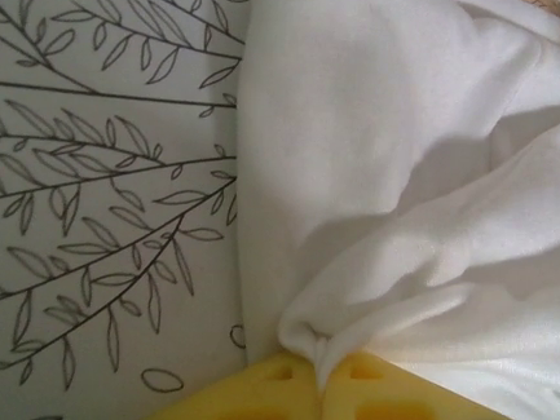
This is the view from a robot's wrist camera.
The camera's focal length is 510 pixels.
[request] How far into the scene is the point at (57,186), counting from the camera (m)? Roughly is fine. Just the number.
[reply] 0.07
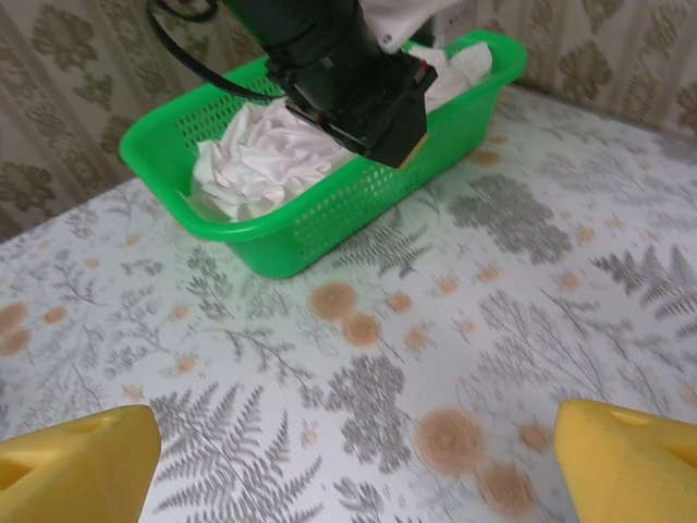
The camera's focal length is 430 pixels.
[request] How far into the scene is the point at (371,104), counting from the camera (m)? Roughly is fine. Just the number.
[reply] 0.26
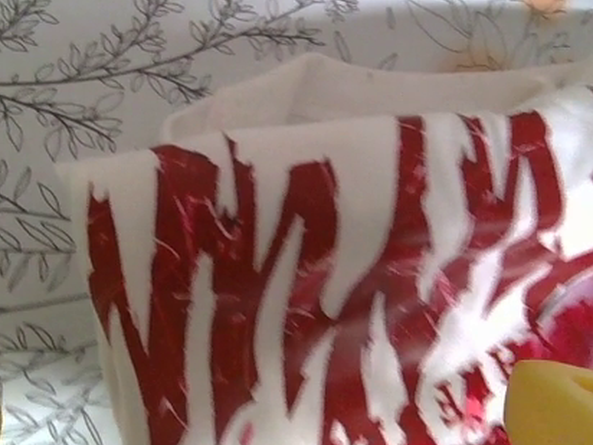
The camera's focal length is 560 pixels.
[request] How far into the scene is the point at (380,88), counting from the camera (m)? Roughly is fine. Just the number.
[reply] 0.15
